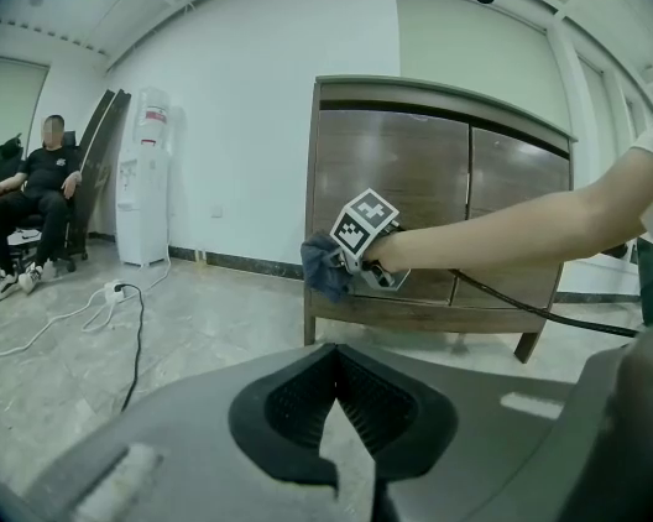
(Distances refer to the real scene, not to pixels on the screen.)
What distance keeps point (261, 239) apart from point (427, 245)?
0.961m

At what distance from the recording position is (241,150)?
0.944m

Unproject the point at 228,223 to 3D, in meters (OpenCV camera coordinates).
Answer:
(-0.612, -0.232, 1.067)

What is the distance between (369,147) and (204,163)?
45.75 inches

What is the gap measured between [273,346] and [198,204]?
109.2cm

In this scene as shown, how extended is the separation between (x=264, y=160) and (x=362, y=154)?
784mm

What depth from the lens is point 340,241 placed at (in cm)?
30.1

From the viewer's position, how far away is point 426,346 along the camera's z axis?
1.777 ft

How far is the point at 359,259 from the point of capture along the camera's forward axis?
0.978 ft

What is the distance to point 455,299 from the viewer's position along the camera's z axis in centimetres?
40.3

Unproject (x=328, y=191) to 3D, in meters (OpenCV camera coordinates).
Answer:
(0.004, -0.158, 0.404)

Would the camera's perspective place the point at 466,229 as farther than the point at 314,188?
No

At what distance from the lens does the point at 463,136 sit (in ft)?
1.026

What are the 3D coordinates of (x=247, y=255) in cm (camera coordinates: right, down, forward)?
(-48.2, -3.2, 109.2)

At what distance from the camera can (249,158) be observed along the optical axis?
3.116 feet

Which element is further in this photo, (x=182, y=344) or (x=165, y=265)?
(x=165, y=265)

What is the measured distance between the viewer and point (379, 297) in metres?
0.451

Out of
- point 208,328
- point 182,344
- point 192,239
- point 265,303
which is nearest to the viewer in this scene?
point 182,344

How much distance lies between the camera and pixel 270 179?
3.144 feet

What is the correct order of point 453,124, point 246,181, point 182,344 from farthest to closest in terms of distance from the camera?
point 246,181, point 182,344, point 453,124

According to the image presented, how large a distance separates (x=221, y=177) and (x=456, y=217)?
1.214 meters

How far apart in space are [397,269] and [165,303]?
900 millimetres

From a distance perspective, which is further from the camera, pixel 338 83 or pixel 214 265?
pixel 214 265
